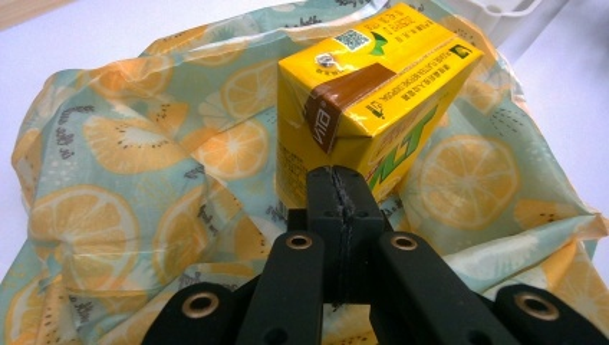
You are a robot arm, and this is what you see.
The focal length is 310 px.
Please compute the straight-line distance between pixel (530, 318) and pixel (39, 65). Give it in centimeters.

32 centimeters.

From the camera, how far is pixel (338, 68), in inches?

4 inches.

